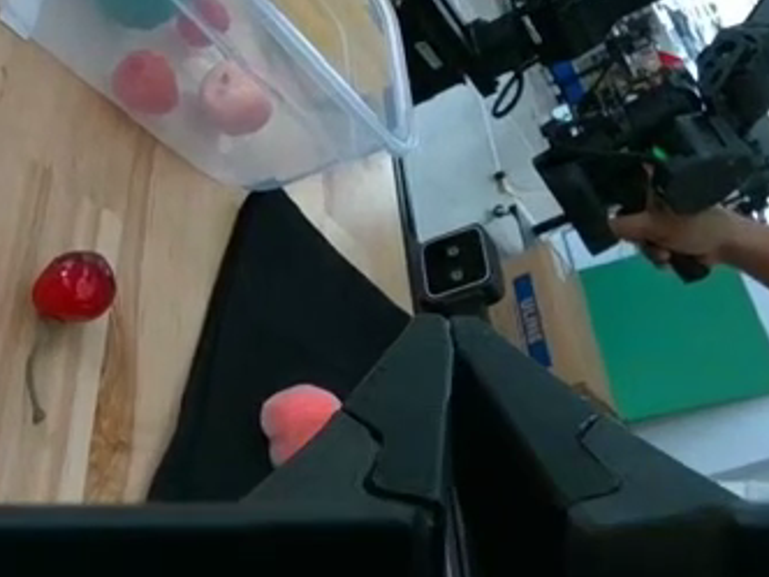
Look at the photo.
1. How far forward must the end effector still travel before its fingertips come level with the small cherry at pixel (75, 288)? Answer in cm.
Around 10.3 cm
2. Which way should I jog the tool to line it up with the small cherry at pixel (75, 288), left or right?
Left
